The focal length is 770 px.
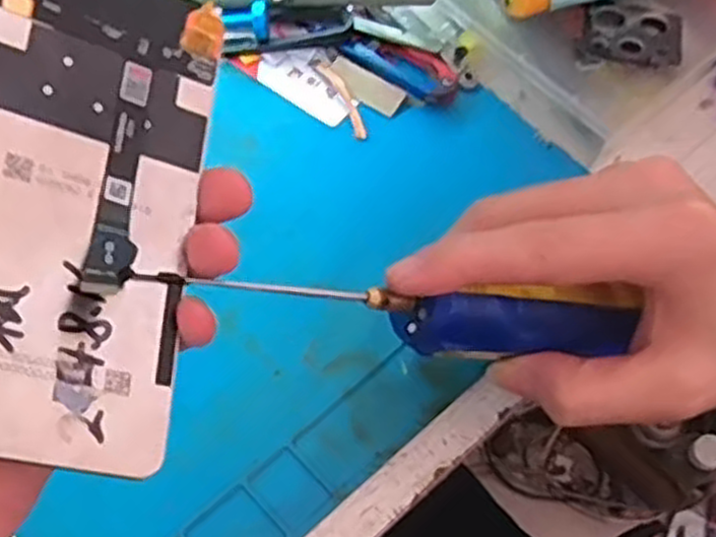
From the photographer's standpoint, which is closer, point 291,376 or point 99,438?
point 99,438

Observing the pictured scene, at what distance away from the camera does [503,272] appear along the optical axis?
25.4cm

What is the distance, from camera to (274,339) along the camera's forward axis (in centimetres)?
32.4

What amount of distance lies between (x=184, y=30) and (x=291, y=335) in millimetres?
129

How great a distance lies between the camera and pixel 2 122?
0.215 metres

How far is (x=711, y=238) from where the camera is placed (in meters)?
0.261

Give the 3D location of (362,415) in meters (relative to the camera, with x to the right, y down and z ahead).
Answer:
(0.001, 0.061, 0.313)

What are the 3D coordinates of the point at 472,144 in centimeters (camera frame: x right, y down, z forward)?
(5.2, -5.6, 38.9)

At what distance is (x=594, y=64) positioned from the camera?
38.7cm

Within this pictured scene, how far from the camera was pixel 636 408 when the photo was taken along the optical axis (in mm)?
268

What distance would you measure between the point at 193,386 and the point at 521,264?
137 millimetres

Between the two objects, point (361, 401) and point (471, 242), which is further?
point (361, 401)

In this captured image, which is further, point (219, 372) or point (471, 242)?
point (219, 372)

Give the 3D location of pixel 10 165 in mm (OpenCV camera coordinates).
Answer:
(-97, -28, 213)

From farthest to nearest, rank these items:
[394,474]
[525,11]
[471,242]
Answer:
[525,11] > [394,474] > [471,242]

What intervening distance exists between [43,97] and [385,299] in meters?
0.122

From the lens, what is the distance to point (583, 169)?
395 mm

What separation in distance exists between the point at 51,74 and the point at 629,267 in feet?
0.608

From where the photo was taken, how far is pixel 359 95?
0.396 m

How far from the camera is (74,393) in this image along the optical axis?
19.9 centimetres

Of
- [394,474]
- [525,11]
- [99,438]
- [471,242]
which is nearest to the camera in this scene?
[99,438]

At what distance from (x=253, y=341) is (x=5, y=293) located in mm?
134

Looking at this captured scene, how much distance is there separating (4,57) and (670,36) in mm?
299
